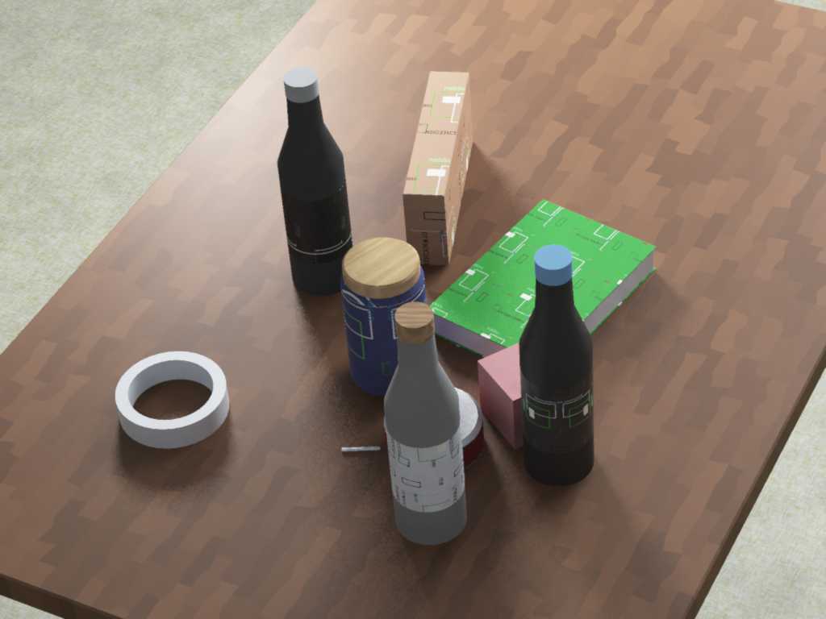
(1) What depth would a depth sensor at the camera report for the jar at 374,305?
Solution: approx. 1.93 meters
(2) From where the camera sits, does the bottle at 312,189 lie nearer than the point at 328,89? Yes or no?
Solution: yes
(3) please estimate depth for the point at 211,404
Solution: approx. 1.98 meters
(4) distance the point at 151,469 and the jar at 374,305
Solution: approx. 0.24 meters
(5) Depth estimate for the point at 466,113, please.
Solution: approx. 2.21 meters
(6) The point at 475,193 is how far from the camera?
Solution: approx. 2.21 meters
(7) How far is the point at 323,279 from me, looking through this camera?
Solution: approx. 2.10 meters
